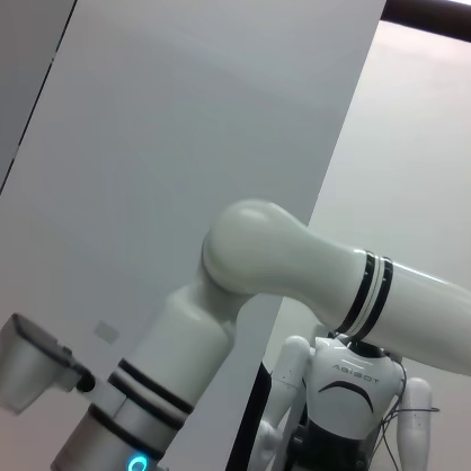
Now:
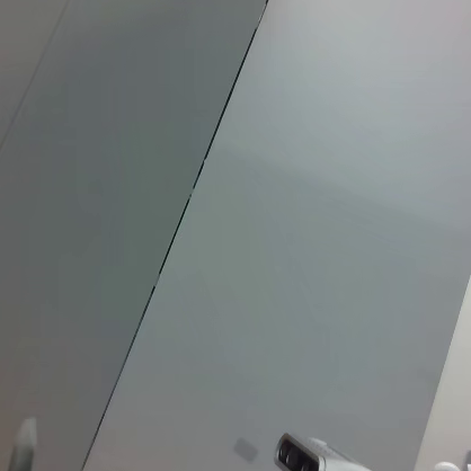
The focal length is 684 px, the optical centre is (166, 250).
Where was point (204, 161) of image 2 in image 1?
[67, 26]
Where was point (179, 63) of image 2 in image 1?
out of view
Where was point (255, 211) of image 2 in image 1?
[121, 85]
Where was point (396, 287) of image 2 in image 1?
[260, 170]
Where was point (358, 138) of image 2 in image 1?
[232, 9]
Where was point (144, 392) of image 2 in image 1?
[1, 276]
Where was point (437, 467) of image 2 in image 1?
[288, 340]
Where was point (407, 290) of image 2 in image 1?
[271, 172]
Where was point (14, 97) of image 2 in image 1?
out of view
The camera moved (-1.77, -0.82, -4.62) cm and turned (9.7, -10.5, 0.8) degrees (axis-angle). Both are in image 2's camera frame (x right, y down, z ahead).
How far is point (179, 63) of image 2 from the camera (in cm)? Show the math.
Same point in image 1: out of view, so can't triangulate
Estimated depth ≈ 91.0 cm
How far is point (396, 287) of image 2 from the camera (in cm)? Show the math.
Same point in image 1: (260, 170)
Lens distortion: small
With the camera's turn undone = (260, 170) rotated by (-9.7, 10.5, -0.8) degrees = (392, 283)
Parallax in x = 392 − 396 = -4 px, too small to triangulate
Estimated depth ≈ 92.5 cm
